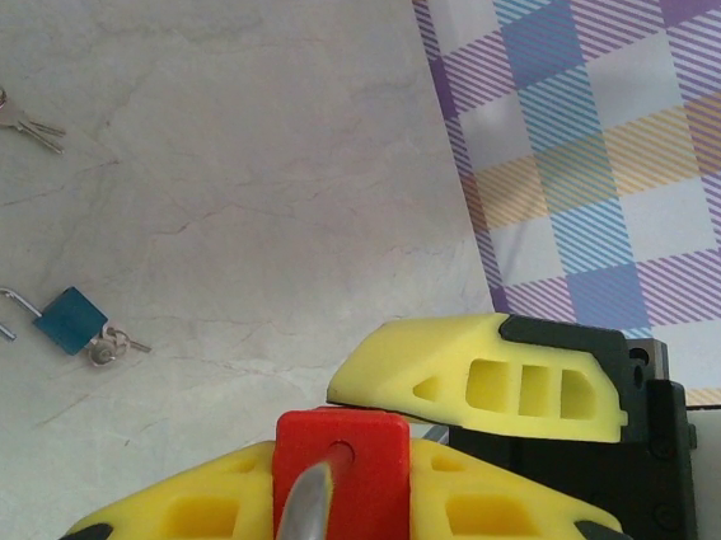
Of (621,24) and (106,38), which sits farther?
(621,24)

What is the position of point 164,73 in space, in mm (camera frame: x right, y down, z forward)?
(-127, -128, 319)

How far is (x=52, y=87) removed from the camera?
25.8 cm

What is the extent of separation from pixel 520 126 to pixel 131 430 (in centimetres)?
62.8

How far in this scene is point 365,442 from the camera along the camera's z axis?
0.074m

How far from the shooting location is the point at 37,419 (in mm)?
222

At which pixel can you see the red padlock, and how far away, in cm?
[363,475], 7.3 cm

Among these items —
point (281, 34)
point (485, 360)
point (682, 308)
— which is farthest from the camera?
point (682, 308)

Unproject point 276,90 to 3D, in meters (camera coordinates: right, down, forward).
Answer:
(-0.069, -0.146, 0.406)

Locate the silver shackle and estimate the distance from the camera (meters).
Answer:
[305, 539], 0.055 meters

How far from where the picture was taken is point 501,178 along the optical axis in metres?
0.728

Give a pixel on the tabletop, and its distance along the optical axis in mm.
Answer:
[254, 164], 369 mm

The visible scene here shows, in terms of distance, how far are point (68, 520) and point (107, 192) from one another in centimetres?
16.8

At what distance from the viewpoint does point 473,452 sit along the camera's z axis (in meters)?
0.158

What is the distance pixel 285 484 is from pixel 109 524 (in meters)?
0.025

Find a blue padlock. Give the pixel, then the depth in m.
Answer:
[70, 322], 0.233 m

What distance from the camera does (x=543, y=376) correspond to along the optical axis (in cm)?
11.1

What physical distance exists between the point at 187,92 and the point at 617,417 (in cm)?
31.7

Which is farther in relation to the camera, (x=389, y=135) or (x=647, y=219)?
(x=647, y=219)

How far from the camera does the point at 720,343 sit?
0.629m

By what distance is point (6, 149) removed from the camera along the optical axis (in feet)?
0.769
